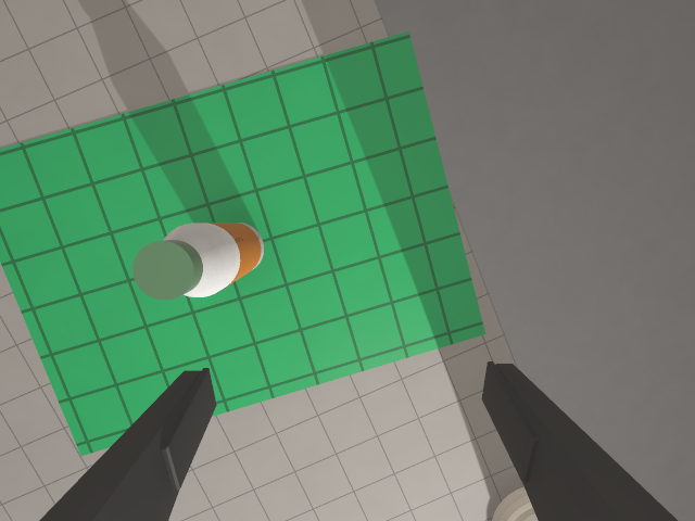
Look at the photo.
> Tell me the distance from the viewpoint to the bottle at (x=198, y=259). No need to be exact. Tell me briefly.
Approximately 7 inches.
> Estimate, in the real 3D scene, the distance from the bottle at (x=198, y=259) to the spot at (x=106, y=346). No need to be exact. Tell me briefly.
9 inches
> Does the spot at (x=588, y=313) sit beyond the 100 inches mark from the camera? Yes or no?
no
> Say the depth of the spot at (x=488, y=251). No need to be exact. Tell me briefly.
41 inches.
